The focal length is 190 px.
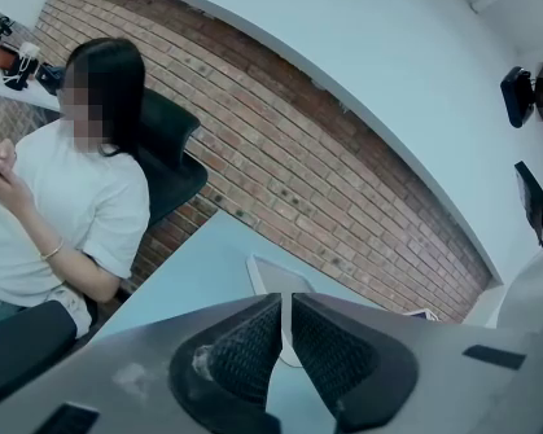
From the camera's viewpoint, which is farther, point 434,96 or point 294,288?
point 434,96

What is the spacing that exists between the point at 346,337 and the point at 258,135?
808 mm

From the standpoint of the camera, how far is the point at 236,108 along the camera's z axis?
0.74m

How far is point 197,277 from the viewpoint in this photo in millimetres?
356

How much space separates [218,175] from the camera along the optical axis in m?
0.80

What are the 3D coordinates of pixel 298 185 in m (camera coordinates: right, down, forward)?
(0.117, -0.134, 0.830)

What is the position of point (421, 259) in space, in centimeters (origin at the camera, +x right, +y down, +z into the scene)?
(88.0, 26.9, 97.4)

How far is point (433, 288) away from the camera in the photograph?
1.04 meters

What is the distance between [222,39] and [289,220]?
0.87m

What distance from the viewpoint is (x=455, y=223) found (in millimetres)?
942

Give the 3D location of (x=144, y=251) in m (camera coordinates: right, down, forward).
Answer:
(-0.603, 0.174, 0.851)

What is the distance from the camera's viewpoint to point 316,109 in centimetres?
75.9

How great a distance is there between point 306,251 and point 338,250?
0.530 feet

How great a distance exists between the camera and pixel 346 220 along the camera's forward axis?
34.72 inches

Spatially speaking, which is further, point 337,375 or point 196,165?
point 196,165

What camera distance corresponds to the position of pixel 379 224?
0.90 m

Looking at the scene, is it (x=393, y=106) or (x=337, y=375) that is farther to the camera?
(x=393, y=106)

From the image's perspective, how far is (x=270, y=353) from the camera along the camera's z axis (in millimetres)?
97

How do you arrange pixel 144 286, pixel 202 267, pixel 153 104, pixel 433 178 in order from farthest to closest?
pixel 433 178 > pixel 153 104 > pixel 202 267 > pixel 144 286

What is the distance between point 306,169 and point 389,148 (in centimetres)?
43.0

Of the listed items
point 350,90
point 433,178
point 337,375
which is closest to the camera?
point 337,375

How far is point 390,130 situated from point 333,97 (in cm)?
28.7

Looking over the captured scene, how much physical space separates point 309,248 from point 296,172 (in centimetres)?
35.1
